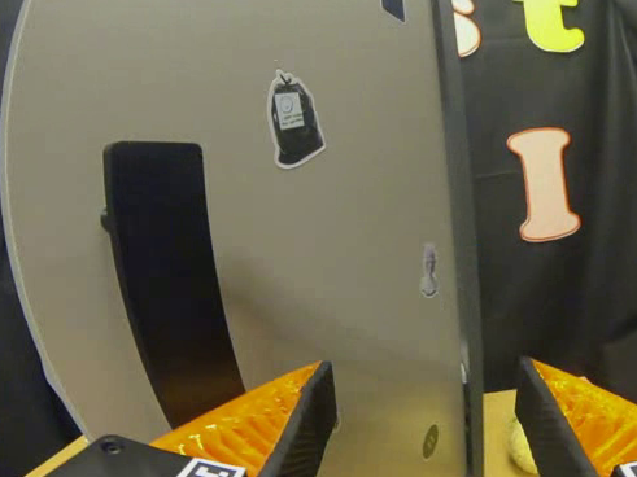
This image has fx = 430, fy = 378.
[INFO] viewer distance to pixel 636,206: 29.2 in
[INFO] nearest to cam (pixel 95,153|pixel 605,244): pixel 95,153
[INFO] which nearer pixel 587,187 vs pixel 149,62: pixel 149,62
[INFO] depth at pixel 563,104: 30.7 in
